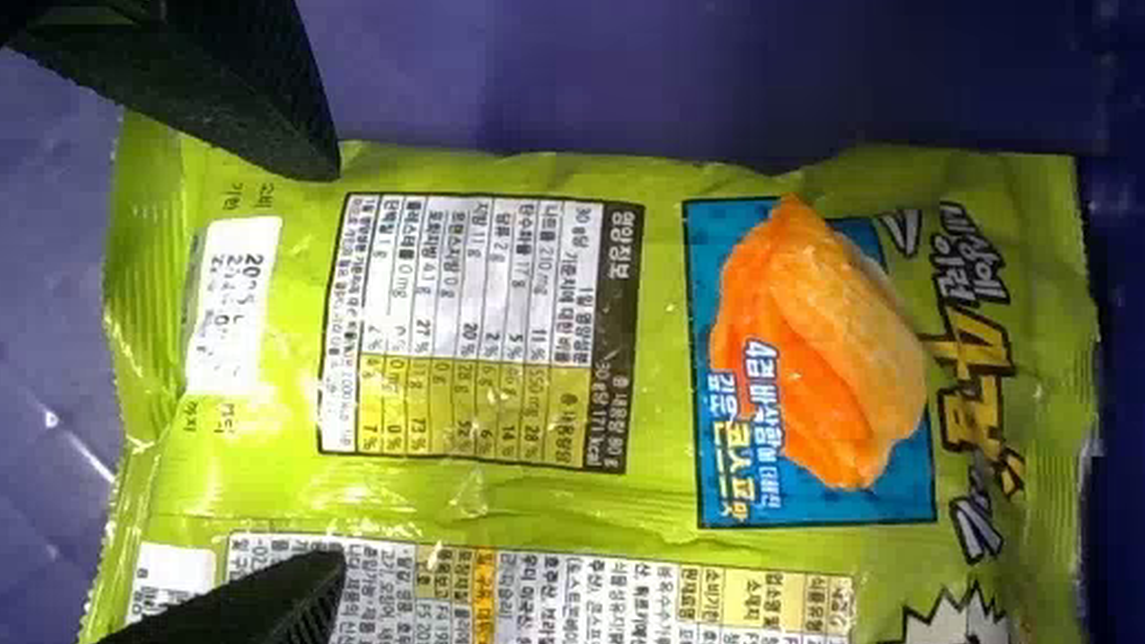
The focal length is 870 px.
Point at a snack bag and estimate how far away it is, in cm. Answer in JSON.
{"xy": [662, 503], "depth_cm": 17.2}
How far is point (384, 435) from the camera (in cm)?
17.6
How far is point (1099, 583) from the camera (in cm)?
20.9
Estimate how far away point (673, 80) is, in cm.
21.9
